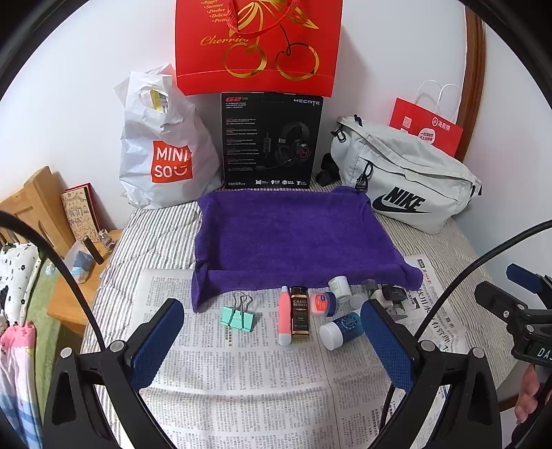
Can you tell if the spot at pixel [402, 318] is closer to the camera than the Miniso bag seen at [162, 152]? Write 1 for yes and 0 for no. 1
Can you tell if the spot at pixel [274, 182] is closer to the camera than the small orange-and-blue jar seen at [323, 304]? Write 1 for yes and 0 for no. 0
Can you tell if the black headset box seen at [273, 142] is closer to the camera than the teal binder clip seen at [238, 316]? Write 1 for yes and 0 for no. 0
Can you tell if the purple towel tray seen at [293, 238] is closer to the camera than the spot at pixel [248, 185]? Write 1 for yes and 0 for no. 1
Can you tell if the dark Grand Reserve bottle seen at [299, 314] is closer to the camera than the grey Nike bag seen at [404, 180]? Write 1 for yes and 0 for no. 1
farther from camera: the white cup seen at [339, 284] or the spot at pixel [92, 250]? spot at pixel [92, 250]
